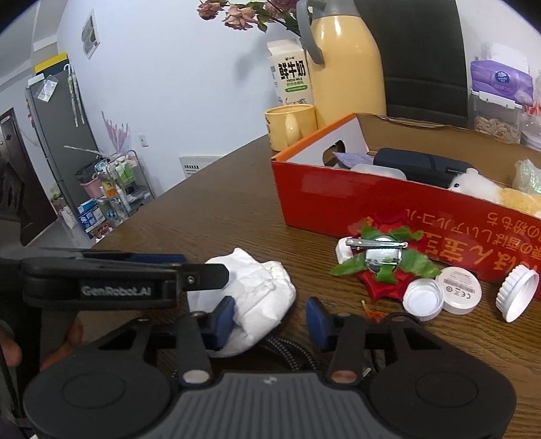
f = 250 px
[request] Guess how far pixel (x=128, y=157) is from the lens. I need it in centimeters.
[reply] About 142.5 centimeters
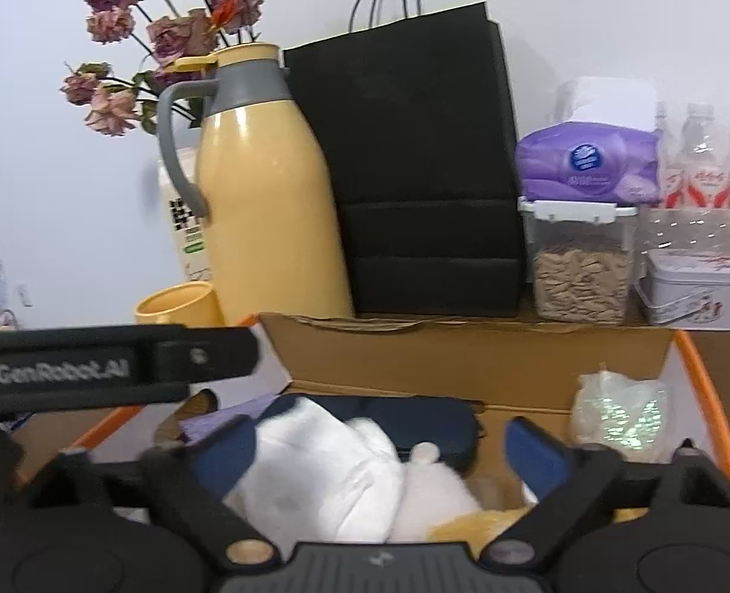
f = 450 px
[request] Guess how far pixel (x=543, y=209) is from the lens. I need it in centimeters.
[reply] About 38.2 centimeters
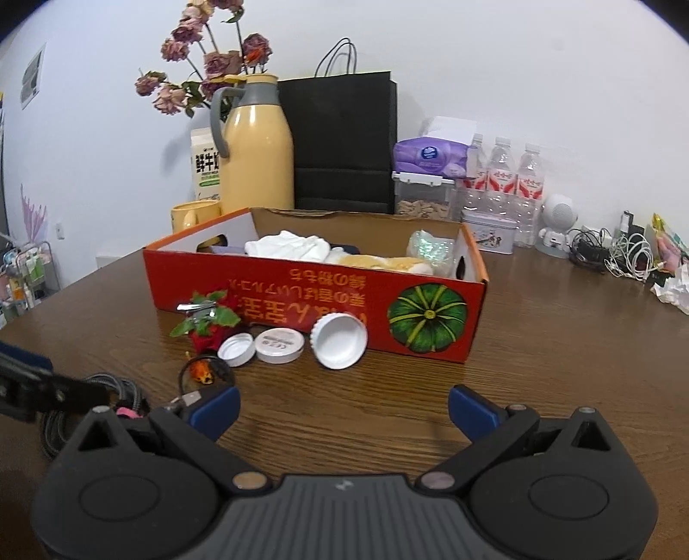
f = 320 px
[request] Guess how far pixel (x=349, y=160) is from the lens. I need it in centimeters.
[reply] About 56.9 centimeters
